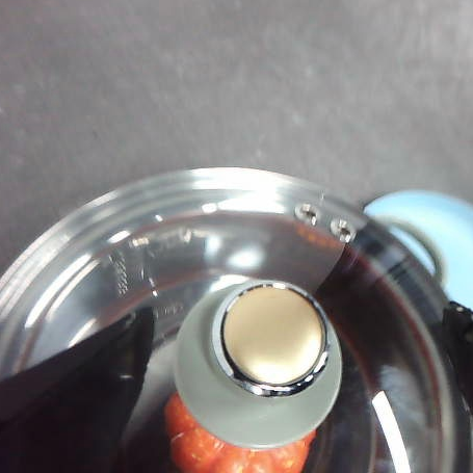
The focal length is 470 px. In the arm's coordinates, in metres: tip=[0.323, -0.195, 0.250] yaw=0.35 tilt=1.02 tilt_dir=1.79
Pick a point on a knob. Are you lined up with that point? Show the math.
Knob: pixel (271, 337)
Going straight down, the gripper lands at: (270, 379)
Error right in the image ≈ -0.001 m
Error up in the image ≈ 0.015 m
Image right, in the arm's axes = (cos(yaw), sin(yaw)) = (cos(0.35), sin(0.35)) = (0.939, 0.343)
Image up, in the arm's axes = (-sin(yaw), cos(yaw)) = (-0.343, 0.939)
Move = error right × image right + error up × image up = -0.001 × (0.939, 0.343) + 0.015 × (-0.343, 0.939) = (-0.006, 0.014) m
Target = tip + move = (0.323, -0.195) + (-0.006, 0.014) = (0.317, -0.181) m
Length of the move = √((-0.006)² + 0.014²) = 0.015 m
Lined up (within 0.02 m)? 0.015 < 0.02, so yes
